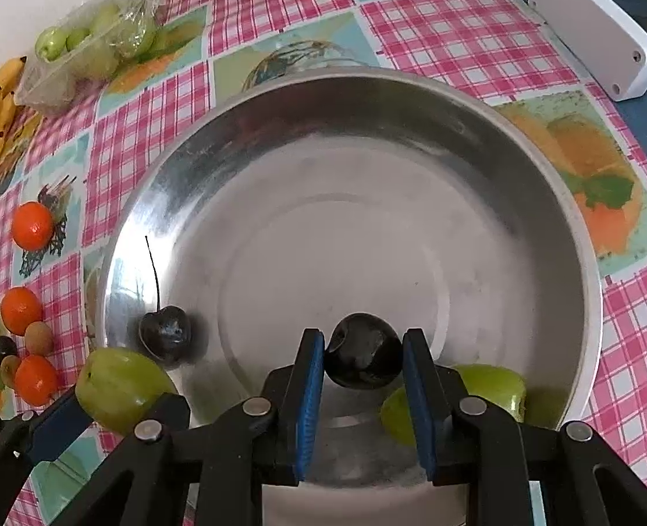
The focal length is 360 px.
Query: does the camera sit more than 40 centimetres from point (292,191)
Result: No.
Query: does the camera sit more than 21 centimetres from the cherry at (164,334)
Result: No.
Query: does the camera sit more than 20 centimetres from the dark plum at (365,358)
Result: No.
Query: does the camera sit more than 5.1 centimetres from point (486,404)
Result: Yes.
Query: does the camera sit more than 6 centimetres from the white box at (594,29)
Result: Yes.
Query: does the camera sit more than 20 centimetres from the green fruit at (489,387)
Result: No.
